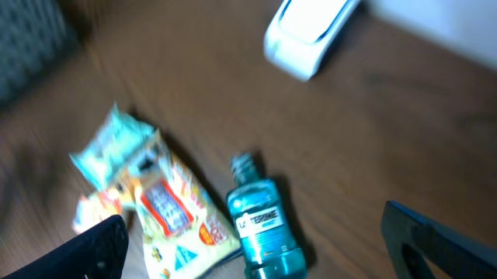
Move the jaws to point at the scanner at 311,28: how far each way? I need it in centimetres. Positive means right and up.

+9, +7

What lateral offset separates the bag at 175,217 from the gripper's fingertips? I need it in centimetres. Positive means right.

-10

Depth reading at the scanner at 311,28? I need it in centimetres.

34

gripper pushed 42 cm where it points... still short of the bottle at 264,228? Reply YES or NO.

NO

Do we move right or left to line up with the bottle at 264,228?

right

